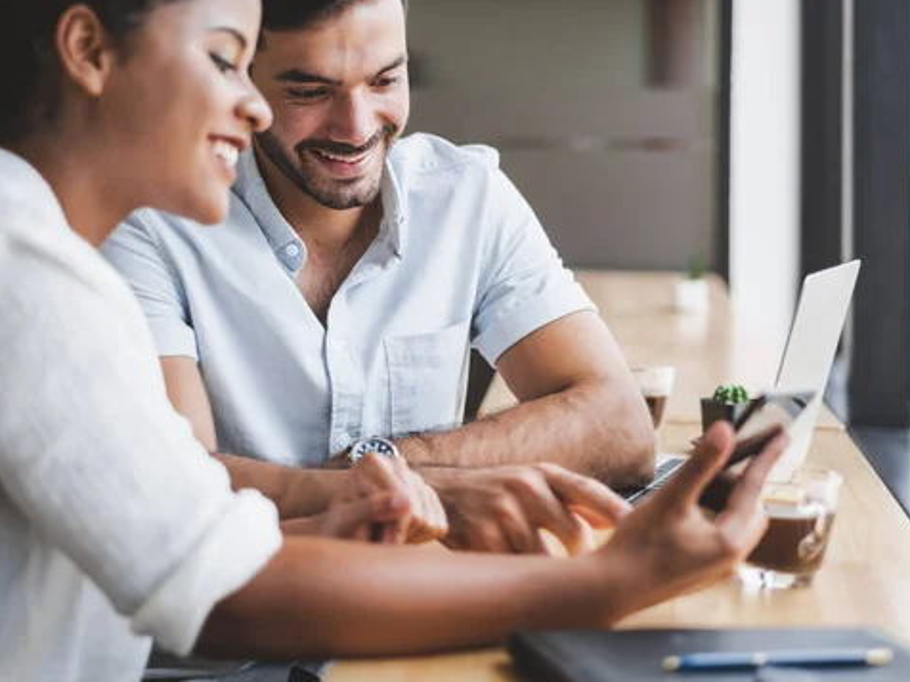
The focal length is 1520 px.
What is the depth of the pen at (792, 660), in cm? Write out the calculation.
Edge pixels: (661, 664), (893, 656)
Real span across the view ≈ 17.1 cm
Apparent span = sqrt((893 - 661)^2 + (664 - 656)^2) = 232 px
Distance from the camera = focal length * real span / apparent span = 1520 * 17.1 / 232 = 112.0 cm
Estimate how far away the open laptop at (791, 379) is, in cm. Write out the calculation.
Edge pixels: (823, 270), (636, 501)
Real span across the view ≈ 32.9 cm
Apparent span = sqrt((823 - 636)^2 + (501 - 270)^2) = 297 px
Distance from the camera = focal length * real span / apparent span = 1520 * 32.9 / 297 = 168.4 cm
